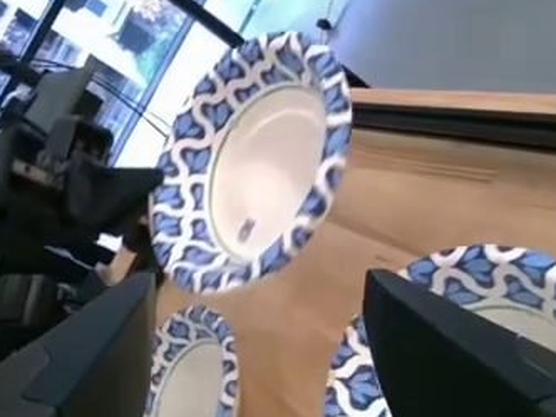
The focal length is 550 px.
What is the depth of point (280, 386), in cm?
45.2
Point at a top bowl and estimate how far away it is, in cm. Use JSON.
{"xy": [255, 154], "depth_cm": 40.5}
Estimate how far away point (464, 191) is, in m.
0.40
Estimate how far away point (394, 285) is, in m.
0.10
